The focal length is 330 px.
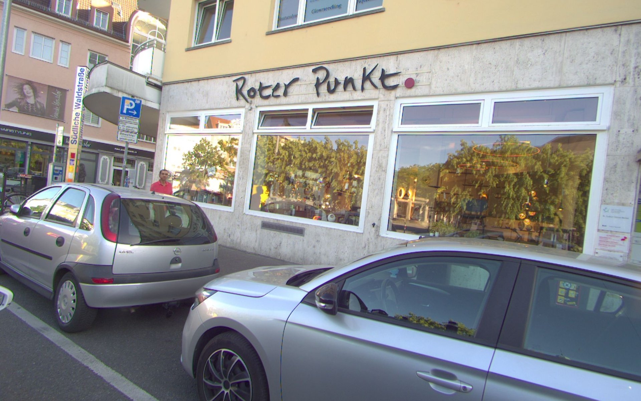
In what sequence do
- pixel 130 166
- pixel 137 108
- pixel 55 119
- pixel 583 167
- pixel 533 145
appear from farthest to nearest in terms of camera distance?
1. pixel 130 166
2. pixel 55 119
3. pixel 137 108
4. pixel 583 167
5. pixel 533 145

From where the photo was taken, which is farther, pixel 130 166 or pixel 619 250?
pixel 130 166

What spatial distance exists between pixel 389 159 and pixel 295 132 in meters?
2.34

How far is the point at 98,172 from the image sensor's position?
940 inches

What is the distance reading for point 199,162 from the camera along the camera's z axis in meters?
11.3

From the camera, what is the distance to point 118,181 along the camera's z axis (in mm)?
28659

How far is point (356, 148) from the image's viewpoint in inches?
518

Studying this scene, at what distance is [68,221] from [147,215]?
3.06 ft

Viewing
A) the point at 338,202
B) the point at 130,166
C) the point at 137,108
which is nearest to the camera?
the point at 137,108

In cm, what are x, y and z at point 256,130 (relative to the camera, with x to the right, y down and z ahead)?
(-162, -189, 818)

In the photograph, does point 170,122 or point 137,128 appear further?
point 170,122

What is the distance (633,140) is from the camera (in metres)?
4.61

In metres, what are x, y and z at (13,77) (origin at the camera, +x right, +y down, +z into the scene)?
(-19.31, -7.97, 20.65)

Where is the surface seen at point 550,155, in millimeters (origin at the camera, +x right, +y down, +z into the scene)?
(7950, -1789, 11460)

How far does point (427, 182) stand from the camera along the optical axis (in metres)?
11.3

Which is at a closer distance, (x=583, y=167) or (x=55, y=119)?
(x=583, y=167)

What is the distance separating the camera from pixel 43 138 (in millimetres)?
21825

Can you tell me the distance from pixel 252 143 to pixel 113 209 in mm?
5156

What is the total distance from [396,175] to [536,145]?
2.61m

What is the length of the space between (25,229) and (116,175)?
1131 inches

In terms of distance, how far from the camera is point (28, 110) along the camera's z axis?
70.0 feet

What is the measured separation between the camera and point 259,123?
27.0ft

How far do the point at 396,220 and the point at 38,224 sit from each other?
5391 mm
